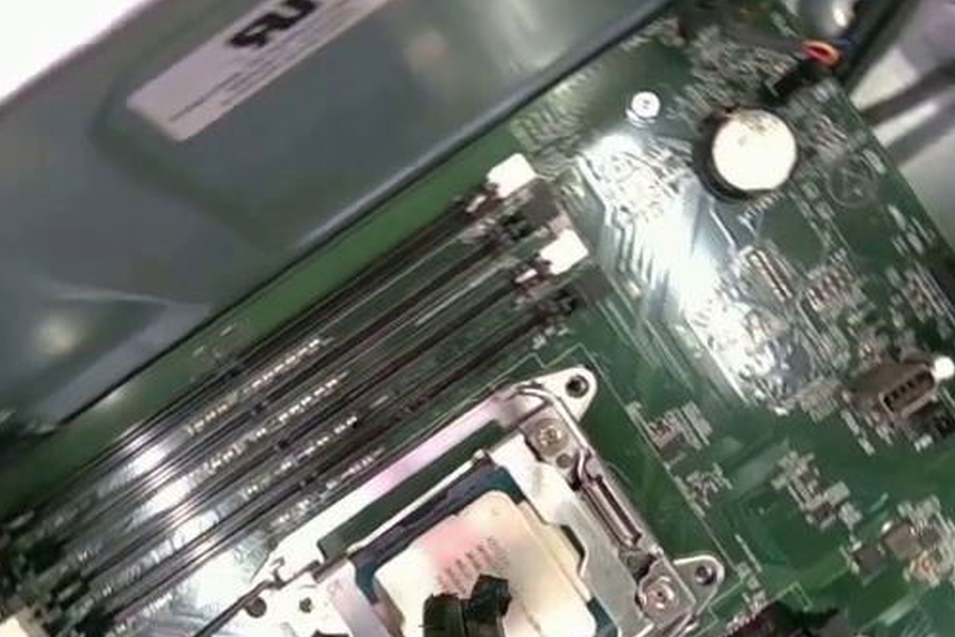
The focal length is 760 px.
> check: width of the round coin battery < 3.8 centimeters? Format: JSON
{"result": true}
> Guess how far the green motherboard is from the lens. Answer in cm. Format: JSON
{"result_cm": 18.7}
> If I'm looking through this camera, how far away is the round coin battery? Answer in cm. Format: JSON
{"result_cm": 18.1}
